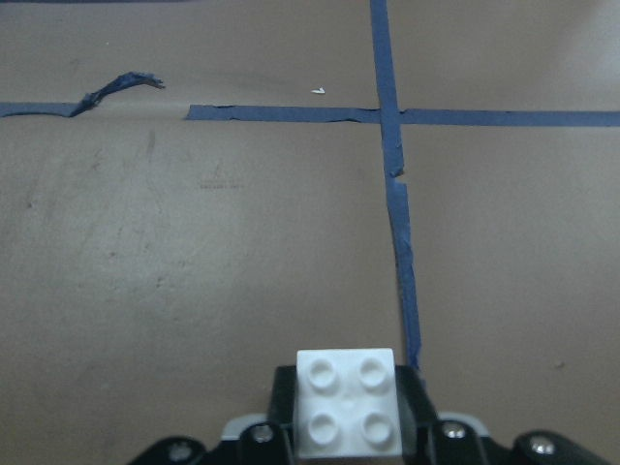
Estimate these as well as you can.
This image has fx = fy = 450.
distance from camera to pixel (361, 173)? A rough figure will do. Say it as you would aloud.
Twenty-two centimetres
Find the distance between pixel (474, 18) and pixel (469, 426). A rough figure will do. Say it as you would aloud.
Twenty-four centimetres
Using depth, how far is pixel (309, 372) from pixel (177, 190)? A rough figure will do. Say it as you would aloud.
Eleven centimetres
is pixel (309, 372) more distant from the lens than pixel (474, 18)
No
